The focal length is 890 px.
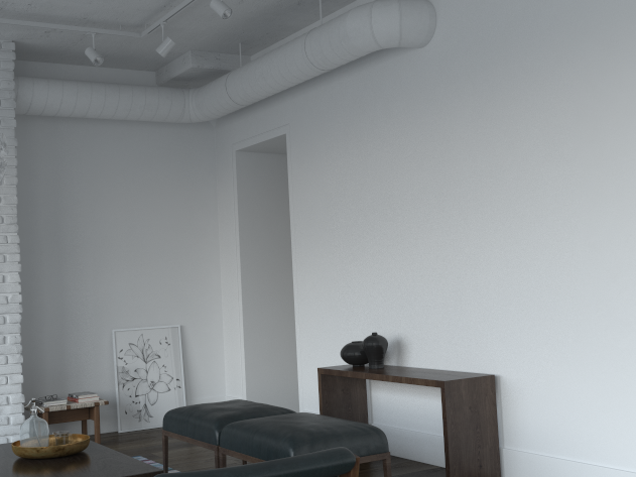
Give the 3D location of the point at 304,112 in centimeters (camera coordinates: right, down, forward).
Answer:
(-10, -100, 708)

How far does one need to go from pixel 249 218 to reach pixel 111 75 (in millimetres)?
1791

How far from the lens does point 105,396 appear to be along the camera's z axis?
7.78 meters

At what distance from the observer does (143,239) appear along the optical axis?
8.06 metres

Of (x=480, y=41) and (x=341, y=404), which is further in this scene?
(x=341, y=404)

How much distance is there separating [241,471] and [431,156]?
11.6ft

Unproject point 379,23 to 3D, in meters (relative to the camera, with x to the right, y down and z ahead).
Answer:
(0.39, -1.36, 5.62)

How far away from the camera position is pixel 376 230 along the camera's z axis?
247 inches

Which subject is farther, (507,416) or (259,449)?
(507,416)

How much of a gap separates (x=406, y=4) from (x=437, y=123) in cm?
78

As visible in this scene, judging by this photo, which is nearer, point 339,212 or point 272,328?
point 339,212

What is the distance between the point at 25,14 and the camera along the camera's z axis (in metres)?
6.36

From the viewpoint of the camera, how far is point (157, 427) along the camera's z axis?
790 centimetres

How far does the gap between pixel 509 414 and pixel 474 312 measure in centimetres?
64

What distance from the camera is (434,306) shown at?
575 cm

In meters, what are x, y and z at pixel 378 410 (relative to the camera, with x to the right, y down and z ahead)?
(0.42, 1.21, 6.30)

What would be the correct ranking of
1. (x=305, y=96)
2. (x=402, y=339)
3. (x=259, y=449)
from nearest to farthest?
1. (x=259, y=449)
2. (x=402, y=339)
3. (x=305, y=96)

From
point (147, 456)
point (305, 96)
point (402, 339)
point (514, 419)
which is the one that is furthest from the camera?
point (305, 96)

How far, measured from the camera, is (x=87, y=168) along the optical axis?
25.7ft

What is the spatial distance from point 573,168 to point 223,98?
11.5 ft

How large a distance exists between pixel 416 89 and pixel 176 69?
2.75 m

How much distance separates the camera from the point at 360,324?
6475 millimetres

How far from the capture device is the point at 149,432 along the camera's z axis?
25.2 ft
